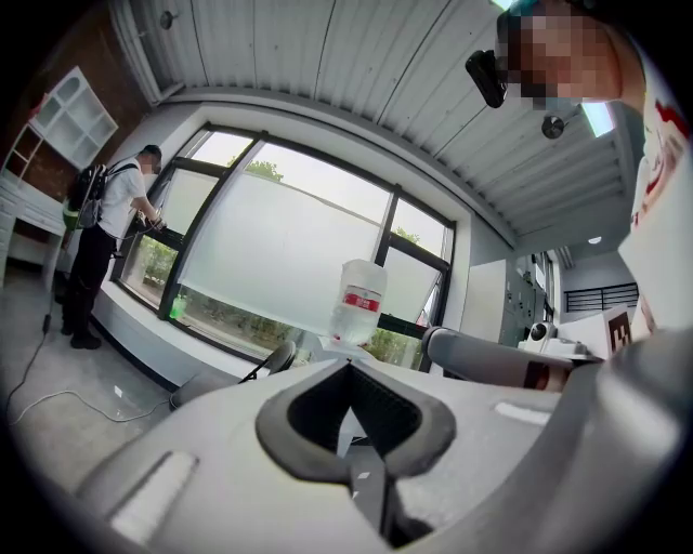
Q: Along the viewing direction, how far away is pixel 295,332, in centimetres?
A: About 130.3cm.
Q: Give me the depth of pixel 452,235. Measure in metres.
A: 1.783m from the camera.
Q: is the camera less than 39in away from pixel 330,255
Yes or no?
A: no
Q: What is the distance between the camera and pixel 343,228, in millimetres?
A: It's about 1482mm away.
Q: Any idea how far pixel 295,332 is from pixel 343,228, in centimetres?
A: Straight line: 101.8cm.
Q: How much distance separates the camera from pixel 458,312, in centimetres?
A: 139.8cm, roughly.
